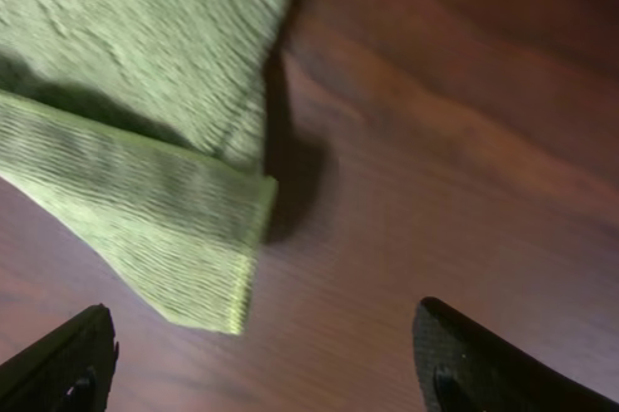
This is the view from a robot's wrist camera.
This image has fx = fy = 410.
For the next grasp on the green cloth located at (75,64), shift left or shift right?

Left

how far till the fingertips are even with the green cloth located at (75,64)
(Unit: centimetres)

10.3 centimetres

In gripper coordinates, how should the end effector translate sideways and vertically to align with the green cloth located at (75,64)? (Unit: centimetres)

Left: 7.6 centimetres and up: 4.6 centimetres

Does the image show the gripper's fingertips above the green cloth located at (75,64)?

No

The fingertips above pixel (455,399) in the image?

Yes

